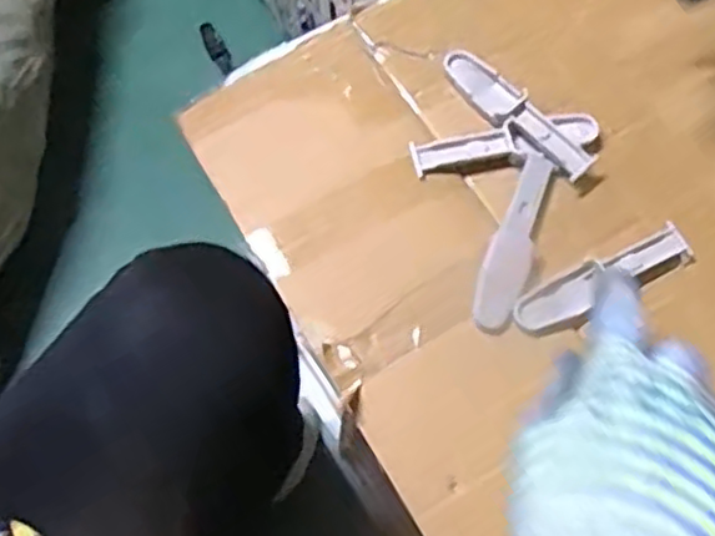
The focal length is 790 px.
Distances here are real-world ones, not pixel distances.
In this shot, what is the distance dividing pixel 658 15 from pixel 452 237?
20.8 cm

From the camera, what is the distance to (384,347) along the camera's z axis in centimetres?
39.1

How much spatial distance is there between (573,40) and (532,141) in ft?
0.280

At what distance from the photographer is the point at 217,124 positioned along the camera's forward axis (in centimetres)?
45.2

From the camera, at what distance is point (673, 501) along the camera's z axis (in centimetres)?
25.8

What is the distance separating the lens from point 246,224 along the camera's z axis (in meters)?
0.425

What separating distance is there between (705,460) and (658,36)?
304 millimetres

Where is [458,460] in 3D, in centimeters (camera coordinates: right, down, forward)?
(4.8, 9.1, 37.2)

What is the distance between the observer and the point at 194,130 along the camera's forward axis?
17.82 inches

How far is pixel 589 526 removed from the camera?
0.825 ft

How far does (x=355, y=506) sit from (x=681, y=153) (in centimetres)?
47.7

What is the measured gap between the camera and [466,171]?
0.427 meters

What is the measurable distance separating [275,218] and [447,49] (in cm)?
15.1

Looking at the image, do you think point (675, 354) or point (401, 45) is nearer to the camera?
point (675, 354)

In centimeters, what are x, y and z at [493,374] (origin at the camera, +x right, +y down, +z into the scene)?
(6.6, 5.2, 38.3)

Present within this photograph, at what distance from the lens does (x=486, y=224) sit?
41.4 cm

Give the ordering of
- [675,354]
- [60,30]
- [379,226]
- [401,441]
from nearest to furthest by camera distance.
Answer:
[675,354]
[401,441]
[379,226]
[60,30]

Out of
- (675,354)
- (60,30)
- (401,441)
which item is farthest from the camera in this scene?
(60,30)

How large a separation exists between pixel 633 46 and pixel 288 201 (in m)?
0.232

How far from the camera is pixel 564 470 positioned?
26.8cm

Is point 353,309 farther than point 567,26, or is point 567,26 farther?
point 567,26

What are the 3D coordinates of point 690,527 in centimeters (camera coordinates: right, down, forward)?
(10.8, 8.5, 25.5)

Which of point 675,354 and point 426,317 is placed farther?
point 426,317
